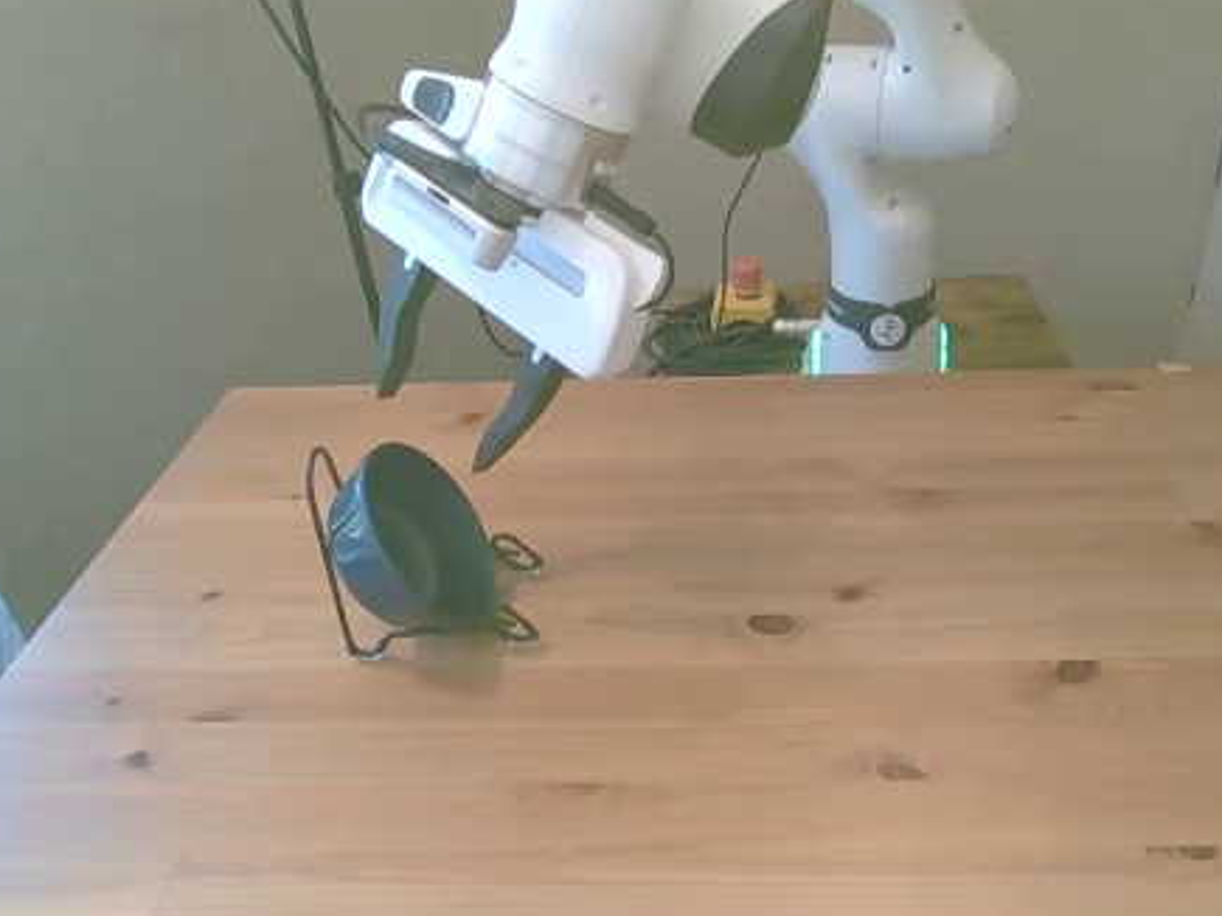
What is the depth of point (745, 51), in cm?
62.9
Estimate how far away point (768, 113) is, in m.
0.644
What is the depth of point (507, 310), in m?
0.628
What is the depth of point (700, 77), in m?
0.637
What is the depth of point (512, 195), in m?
0.602
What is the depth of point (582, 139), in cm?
58.1
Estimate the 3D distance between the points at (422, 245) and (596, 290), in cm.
12.5
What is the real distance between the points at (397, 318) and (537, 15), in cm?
21.2
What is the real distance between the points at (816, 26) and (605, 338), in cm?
22.8
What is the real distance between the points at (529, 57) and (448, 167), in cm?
9.3
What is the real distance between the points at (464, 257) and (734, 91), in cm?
18.3
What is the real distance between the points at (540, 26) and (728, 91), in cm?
12.4
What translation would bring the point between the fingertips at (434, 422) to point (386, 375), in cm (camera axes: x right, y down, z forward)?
-3.0, -3.0, 0.1
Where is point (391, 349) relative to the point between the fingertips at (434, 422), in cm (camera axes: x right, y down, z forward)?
-2.4, -4.5, -0.8
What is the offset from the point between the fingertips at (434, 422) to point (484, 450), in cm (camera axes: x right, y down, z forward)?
3.8, 1.8, -3.1
